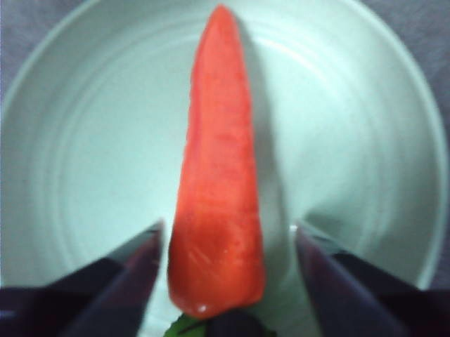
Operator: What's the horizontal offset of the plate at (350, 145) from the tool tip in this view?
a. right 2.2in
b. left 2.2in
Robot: a
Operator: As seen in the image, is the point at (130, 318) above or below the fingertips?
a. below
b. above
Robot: a
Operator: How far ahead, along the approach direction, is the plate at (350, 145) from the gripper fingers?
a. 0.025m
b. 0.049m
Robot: a
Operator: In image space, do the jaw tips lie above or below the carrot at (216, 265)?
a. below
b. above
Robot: b
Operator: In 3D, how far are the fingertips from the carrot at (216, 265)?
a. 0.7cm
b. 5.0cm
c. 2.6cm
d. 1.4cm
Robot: c
